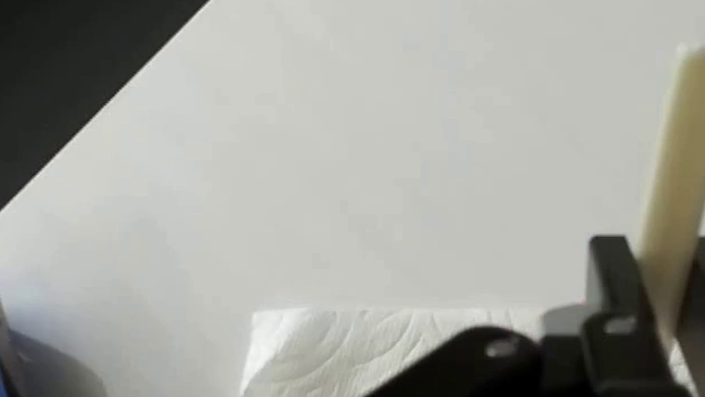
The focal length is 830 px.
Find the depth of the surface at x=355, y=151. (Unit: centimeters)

Roughly 31.5 cm

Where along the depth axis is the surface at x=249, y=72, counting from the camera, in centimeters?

Roughly 33.9 cm

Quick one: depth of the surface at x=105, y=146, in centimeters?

Roughly 35.0 cm

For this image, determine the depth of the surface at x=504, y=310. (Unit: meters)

Roughly 0.280 m

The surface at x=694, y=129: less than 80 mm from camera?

No

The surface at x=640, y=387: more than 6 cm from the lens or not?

Yes

